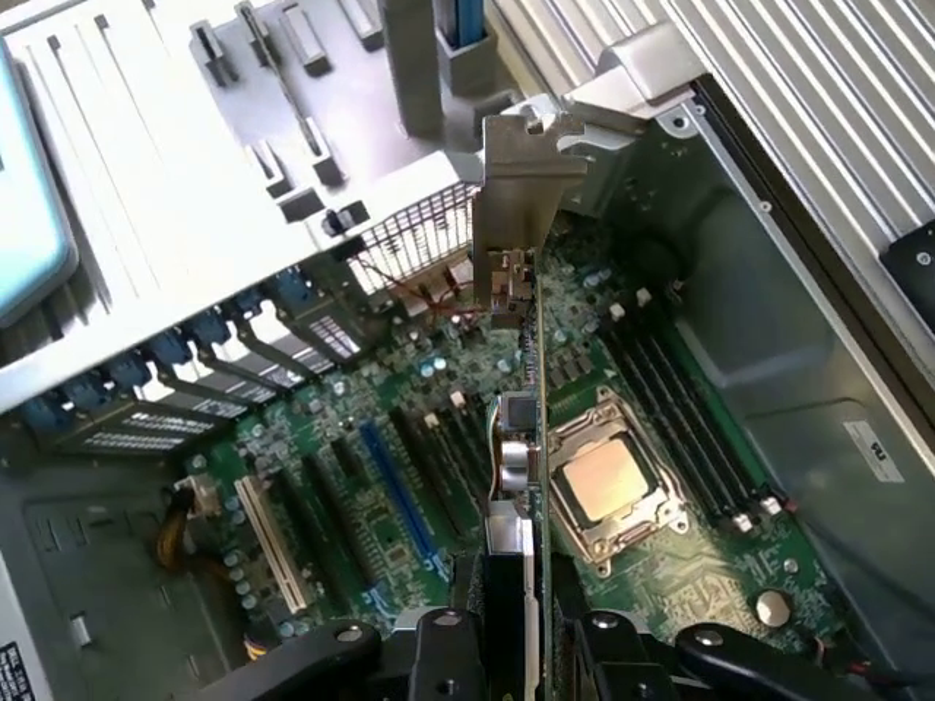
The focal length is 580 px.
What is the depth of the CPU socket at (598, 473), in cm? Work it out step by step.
True size: about 8.3 cm
Edge pixels: (567, 424), (641, 539)
Apparent size = sqrt((641 - 567)^2 + (539 - 424)^2) = 137 px
Depth = focal length * true size / apparent size = 580 * 8.3 / 137 = 35.1 cm
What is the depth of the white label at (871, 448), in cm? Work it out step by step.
True size: about 3.0 cm
Edge pixels: (854, 422), (893, 482)
Apparent size = sqrt((893 - 854)^2 + (482 - 422)^2) = 72 px
Depth = focal length * true size / apparent size = 580 * 3.0 / 72 = 24.2 cm
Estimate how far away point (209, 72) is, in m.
0.422
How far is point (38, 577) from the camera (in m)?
0.227
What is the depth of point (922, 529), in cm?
24.3
